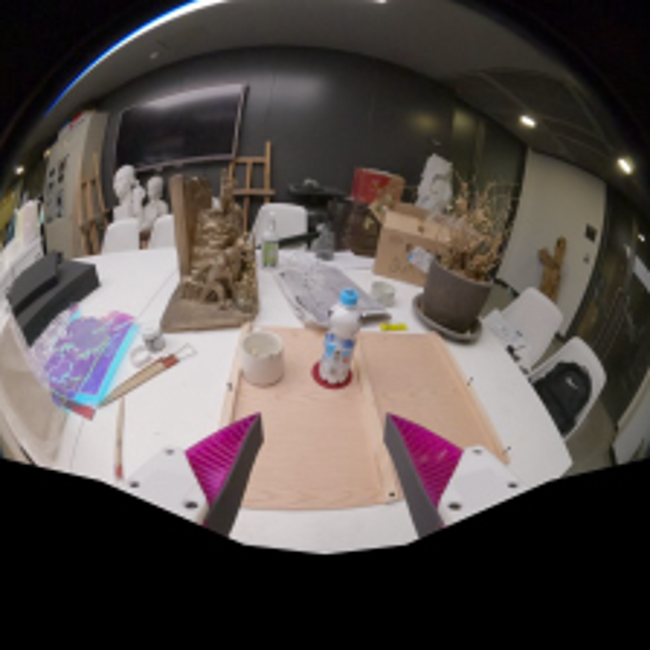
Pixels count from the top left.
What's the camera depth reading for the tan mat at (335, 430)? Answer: 43.8 centimeters
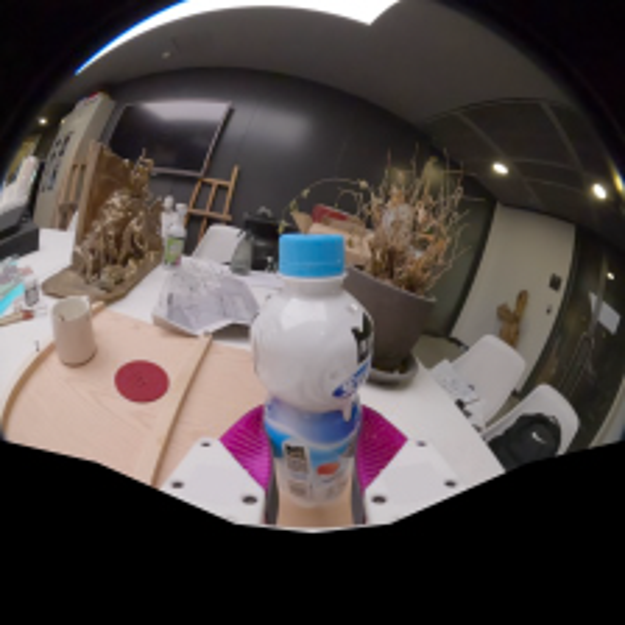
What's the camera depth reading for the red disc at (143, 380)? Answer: 27.9 centimeters
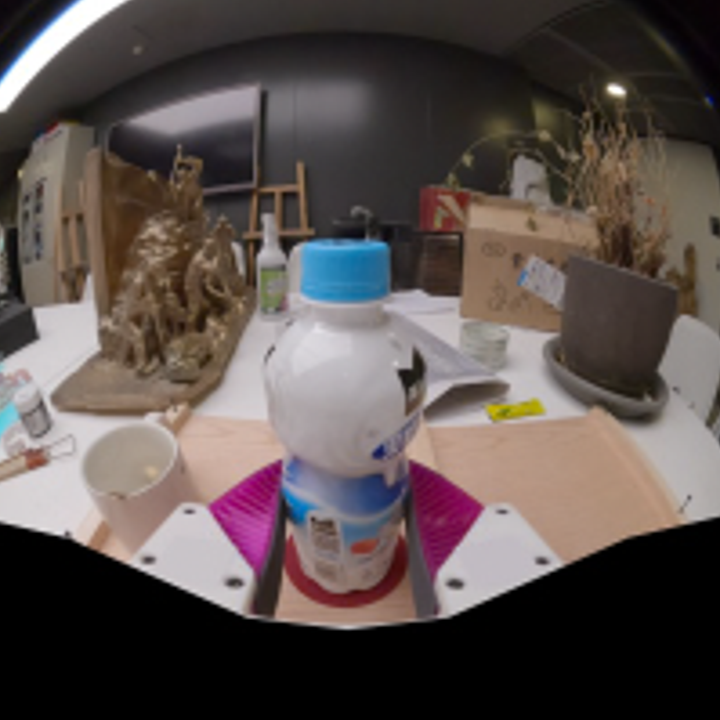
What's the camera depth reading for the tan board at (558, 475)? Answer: 26.0 centimeters
